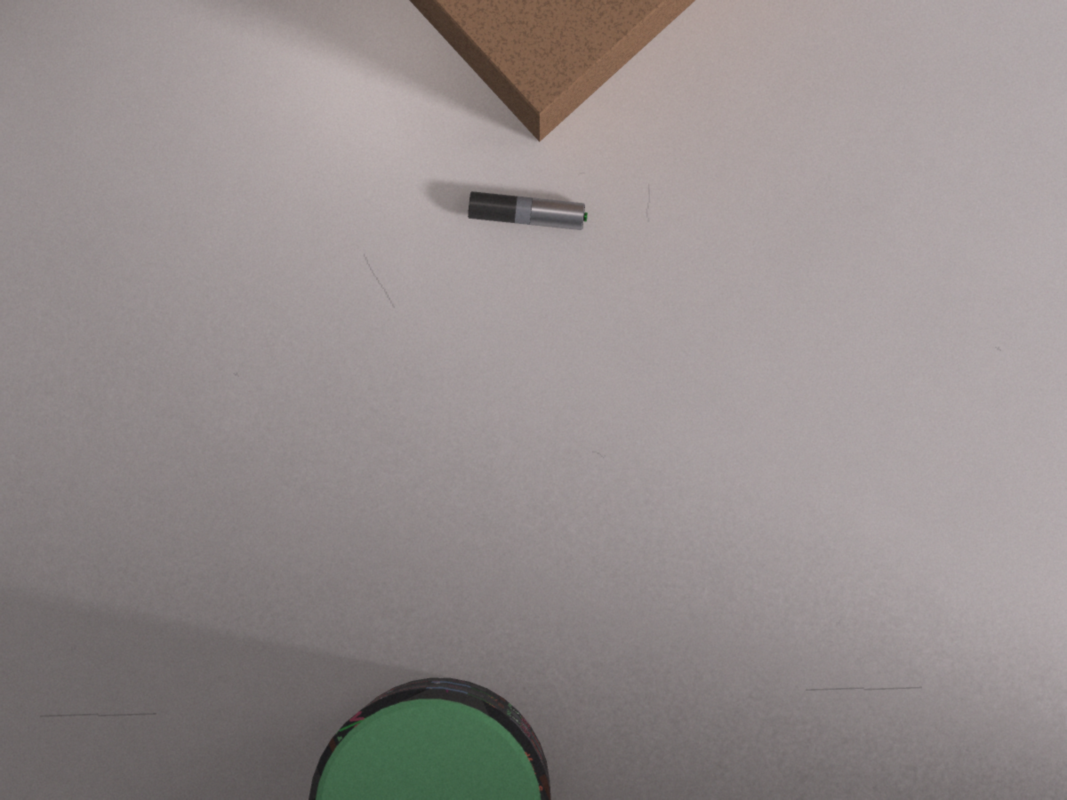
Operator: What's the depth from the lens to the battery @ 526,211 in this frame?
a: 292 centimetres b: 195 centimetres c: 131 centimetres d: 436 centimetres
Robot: c
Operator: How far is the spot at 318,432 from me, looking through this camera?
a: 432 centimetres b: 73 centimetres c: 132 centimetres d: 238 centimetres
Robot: c
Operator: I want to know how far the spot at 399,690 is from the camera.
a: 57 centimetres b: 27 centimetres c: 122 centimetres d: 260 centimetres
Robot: c
